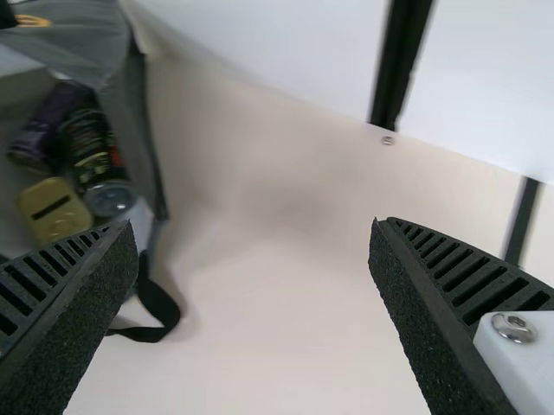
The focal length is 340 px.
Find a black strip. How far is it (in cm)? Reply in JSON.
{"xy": [409, 15], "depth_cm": 32.1}
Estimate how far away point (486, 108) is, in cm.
35.4
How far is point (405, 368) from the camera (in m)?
0.30
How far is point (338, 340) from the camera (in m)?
0.32
